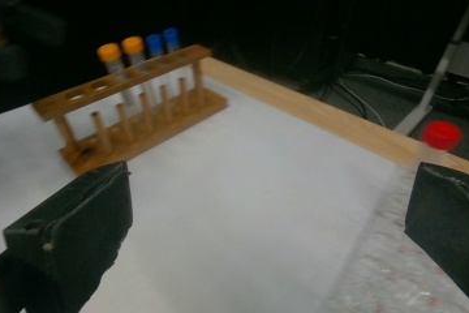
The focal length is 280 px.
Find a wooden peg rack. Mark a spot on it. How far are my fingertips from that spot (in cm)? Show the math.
Where the fingertips would meet: pixel (261, 172), depth ~ 11.2 cm
Wooden peg rack: pixel (121, 140), depth ~ 37.3 cm
Forward = object depth - fingertip depth = 37.3 - 11.2 = 26.1 cm
Right of the fingertips ~ -16.3 cm
Down from the fingertips ~ -2.7 cm
Distance = sqrt(forward**2 + right**2 + down**2) = sqrt(26.1**2 + (-16.3)**2 + (-2.7)**2) = 30.9 cm
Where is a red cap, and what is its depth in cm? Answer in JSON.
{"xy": [442, 134], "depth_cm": 19.7}
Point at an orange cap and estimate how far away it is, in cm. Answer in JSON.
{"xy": [108, 51], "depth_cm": 32.1}
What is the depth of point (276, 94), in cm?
52.8
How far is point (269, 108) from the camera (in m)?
0.456
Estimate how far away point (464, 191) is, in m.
0.067
